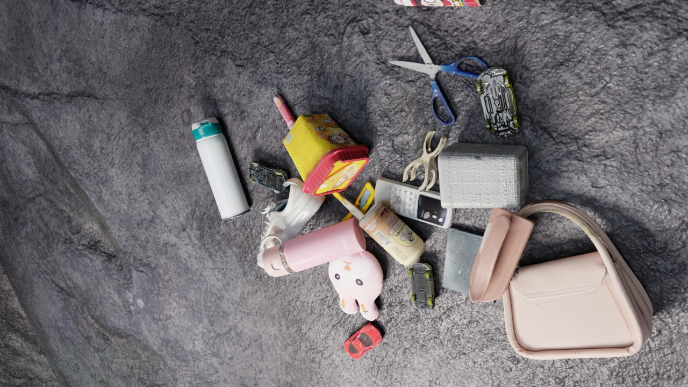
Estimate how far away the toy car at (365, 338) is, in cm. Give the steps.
Edge pixels: (347, 353), (378, 329)
Actual span ≈ 8.3 cm
Apparent span = √((378 − 347)² + (353 − 329)²) = 39 px
Focal length ≈ 490 px
Distance from the camera = focal length × actual span / apparent span = 490 × 8.3 / 39 = 104.3 cm
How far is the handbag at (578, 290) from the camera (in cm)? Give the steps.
Edge pixels: (561, 201), (561, 359)
Actual span ≈ 23.7 cm
Apparent span = 359 − 201 = 158 px
Distance from the camera = focal length × actual span / apparent span = 490 × 23.7 / 158 = 73.5 cm
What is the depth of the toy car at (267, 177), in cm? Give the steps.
Edge pixels: (248, 167), (286, 180)
Actual span ≈ 8.4 cm
Apparent span = √((286 − 248)² + (180 − 167)²) = 40 px
Distance from the camera = focal length × actual span / apparent span = 490 × 8.4 / 40 = 102.9 cm
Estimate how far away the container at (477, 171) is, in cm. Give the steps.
Edge pixels: (438, 175), (528, 175)
Actual span ≈ 13.6 cm
Apparent span = 528 − 438 = 90 px
Distance from the camera = focal length × actual span / apparent span = 490 × 13.6 / 90 = 74.0 cm
